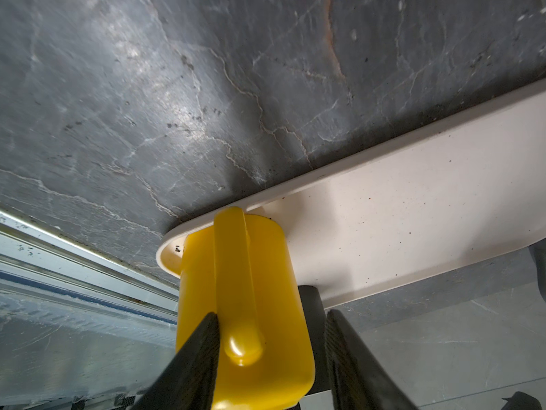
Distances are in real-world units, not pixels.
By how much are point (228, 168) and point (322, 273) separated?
0.193 metres

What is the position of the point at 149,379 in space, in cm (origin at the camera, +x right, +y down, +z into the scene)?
(-29.1, 38.3, 56.1)

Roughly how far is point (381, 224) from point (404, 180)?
0.184ft

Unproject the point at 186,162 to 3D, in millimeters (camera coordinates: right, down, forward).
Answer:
(-46, -22, 121)

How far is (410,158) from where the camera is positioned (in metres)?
0.148

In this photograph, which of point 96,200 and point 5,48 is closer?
point 5,48

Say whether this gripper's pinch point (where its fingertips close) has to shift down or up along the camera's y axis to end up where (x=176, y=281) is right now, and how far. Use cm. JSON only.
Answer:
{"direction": "down", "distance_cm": 2.1}

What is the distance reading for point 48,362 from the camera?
322 mm

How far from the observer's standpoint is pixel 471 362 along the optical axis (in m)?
0.627

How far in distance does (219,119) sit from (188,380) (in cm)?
9.2

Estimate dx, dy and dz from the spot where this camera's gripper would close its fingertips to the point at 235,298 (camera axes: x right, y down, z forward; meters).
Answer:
(-0.015, -0.011, 0.001)

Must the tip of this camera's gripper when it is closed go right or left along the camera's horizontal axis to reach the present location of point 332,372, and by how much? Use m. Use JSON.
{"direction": "right", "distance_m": 0.023}

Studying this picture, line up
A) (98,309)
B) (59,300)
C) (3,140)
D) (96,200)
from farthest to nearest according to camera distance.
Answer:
1. (98,309)
2. (59,300)
3. (96,200)
4. (3,140)

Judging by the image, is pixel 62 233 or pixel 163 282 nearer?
pixel 62 233

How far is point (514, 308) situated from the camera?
647 millimetres

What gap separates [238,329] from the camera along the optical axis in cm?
9.2

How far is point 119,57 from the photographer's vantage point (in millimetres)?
81

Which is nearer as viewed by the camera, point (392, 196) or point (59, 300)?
point (392, 196)

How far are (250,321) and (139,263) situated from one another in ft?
0.445

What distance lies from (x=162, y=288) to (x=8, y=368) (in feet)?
0.902

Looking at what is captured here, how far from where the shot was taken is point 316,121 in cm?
11.7

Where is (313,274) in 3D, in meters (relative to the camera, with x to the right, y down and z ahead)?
(0.047, 0.075, 0.271)

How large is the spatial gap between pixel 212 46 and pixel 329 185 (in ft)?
0.331

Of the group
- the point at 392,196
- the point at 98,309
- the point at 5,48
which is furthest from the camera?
the point at 98,309

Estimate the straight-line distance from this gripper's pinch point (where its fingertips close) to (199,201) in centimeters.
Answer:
8.3

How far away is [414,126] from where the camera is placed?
0.132 m

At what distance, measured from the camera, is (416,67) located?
105 millimetres
